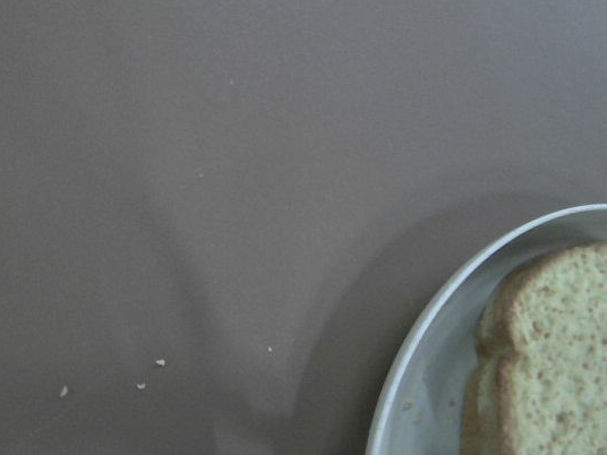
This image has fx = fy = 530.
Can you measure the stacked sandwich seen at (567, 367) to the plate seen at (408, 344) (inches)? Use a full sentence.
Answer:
The straight-line distance between the stacked sandwich seen at (567, 367) and the plate seen at (408, 344) is 1.9 in.
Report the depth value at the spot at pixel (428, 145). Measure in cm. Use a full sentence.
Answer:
The depth of the spot at pixel (428, 145) is 20.1 cm.
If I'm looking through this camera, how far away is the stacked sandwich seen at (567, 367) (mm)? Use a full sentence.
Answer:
From the viewpoint of this photo, the stacked sandwich seen at (567, 367) is 163 mm away.
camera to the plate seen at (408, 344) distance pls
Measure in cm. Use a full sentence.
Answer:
Relative to the camera, the plate seen at (408, 344) sits at a depth of 17.0 cm.
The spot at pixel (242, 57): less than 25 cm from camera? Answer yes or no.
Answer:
Yes.
